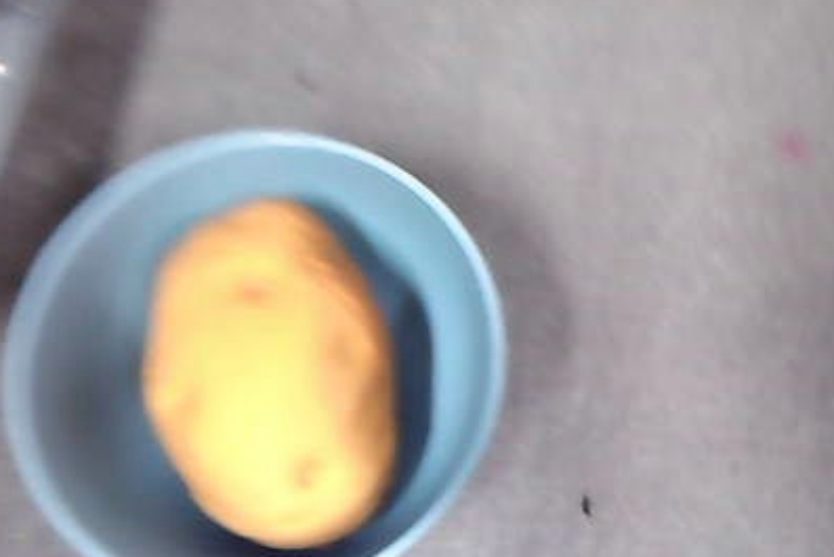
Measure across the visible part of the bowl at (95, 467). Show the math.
Physical size ≈ 12.3 cm
Endpoints: (75, 545), (430, 190)
Apparent size = √((430 - 75)² + (545 - 190)²) = 502 px
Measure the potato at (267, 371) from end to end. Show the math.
Physical size ≈ 9.2 cm
Endpoints: (201, 222), (341, 537)
Apparent size = √((341 - 201)² + (537 - 222)²) = 345 px
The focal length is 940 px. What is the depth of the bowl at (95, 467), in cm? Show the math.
Distance = focal length · physical size / apparent size = 940 · 12.3 / 502 = 23.0 cm
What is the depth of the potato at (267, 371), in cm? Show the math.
Distance = focal length · physical size / apparent size = 940 · 9.2 / 345 = 25.1 cm
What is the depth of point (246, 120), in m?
0.31
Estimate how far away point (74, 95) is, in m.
0.31
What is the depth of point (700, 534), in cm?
27.8
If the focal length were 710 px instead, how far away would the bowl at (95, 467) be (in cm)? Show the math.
Distance = focal length · physical size / apparent size = 710 · 12.3 / 502 = 17.4 cm
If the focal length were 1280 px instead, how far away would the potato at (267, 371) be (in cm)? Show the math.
Distance = focal length · physical size / apparent size = 1280 · 9.2 / 345 = 34.1 cm
